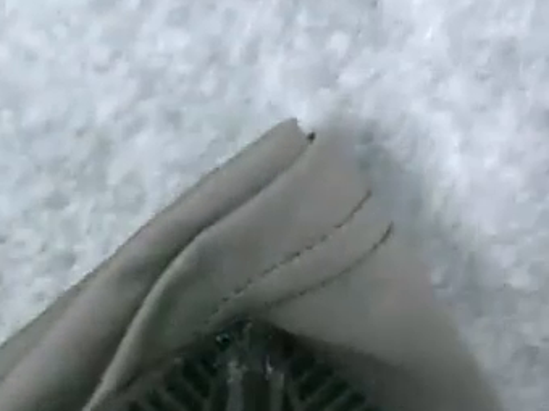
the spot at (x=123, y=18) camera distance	121mm.
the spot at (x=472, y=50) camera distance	126mm.
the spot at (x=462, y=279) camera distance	131mm.
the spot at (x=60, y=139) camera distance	123mm.
